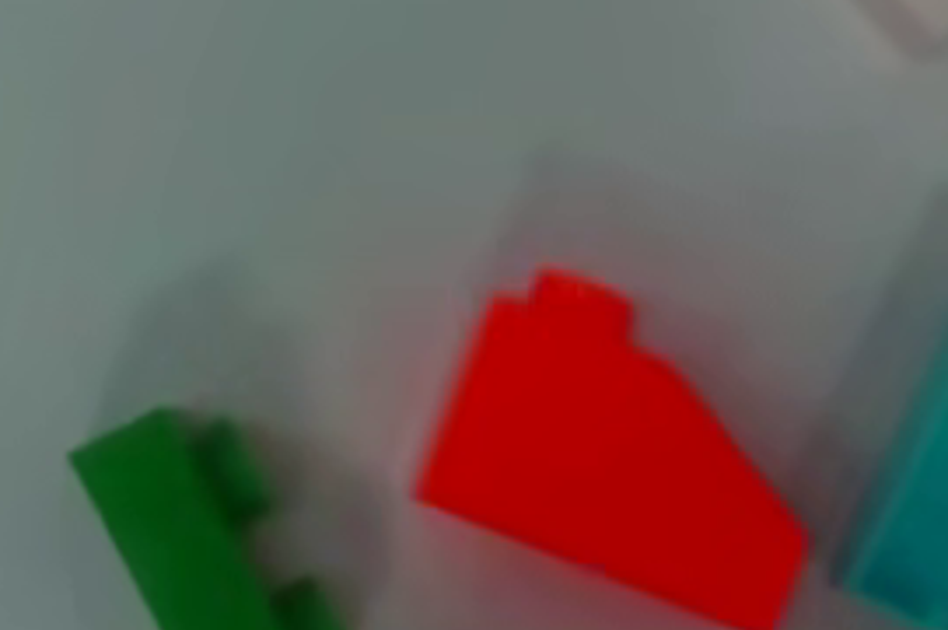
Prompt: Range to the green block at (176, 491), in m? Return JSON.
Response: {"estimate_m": 0.185}

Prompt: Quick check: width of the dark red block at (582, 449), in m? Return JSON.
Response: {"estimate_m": 0.019}

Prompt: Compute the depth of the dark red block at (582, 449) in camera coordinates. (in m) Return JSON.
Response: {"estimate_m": 0.185}

